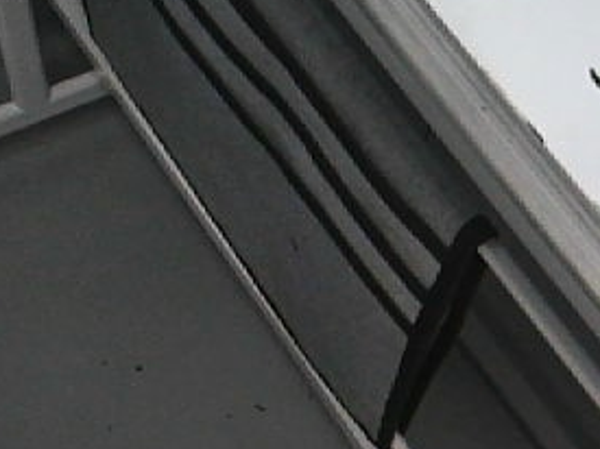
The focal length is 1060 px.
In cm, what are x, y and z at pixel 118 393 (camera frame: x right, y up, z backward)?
(-18.8, -17.8, -115.5)

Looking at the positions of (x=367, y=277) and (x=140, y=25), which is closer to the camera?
(x=367, y=277)

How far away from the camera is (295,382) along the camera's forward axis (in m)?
1.172

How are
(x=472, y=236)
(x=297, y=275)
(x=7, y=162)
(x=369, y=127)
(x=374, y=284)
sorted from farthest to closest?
1. (x=7, y=162)
2. (x=297, y=275)
3. (x=374, y=284)
4. (x=369, y=127)
5. (x=472, y=236)

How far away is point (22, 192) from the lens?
4.149 feet

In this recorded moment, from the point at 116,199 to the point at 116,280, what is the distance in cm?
10.2

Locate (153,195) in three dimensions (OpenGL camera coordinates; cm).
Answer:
(-16.6, 3.3, -127.5)

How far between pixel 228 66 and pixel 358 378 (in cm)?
19.8

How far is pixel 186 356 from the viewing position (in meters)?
1.179

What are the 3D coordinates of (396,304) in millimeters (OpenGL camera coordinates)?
(48, -40, -536)

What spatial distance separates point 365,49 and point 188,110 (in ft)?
0.800

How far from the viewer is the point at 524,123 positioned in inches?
13.32

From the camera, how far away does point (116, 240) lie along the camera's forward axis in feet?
4.078

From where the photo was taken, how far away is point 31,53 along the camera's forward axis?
1162 mm

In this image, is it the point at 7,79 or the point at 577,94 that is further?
the point at 7,79

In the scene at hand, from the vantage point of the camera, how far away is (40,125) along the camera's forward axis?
1.309 metres

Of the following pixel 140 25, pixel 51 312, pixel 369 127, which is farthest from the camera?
pixel 51 312

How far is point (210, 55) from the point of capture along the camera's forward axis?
1.998 ft

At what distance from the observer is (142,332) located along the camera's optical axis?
1.191 meters

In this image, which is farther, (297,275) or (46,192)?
(46,192)

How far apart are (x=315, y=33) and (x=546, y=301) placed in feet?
0.543

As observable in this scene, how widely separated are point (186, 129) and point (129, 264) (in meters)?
0.535
